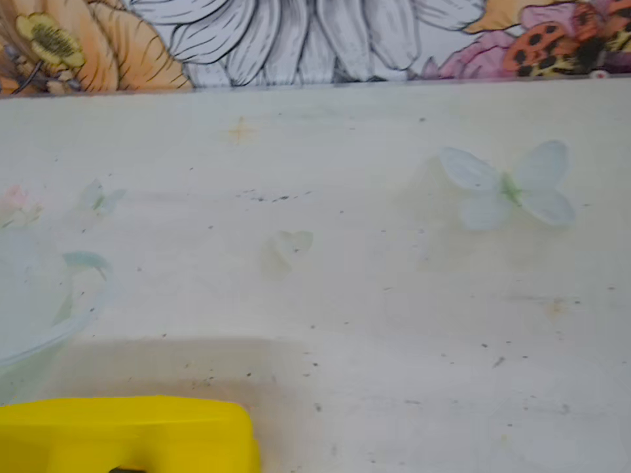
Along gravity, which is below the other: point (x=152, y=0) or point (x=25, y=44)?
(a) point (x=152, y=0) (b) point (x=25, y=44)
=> b
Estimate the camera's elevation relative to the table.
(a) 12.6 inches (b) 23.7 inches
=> a
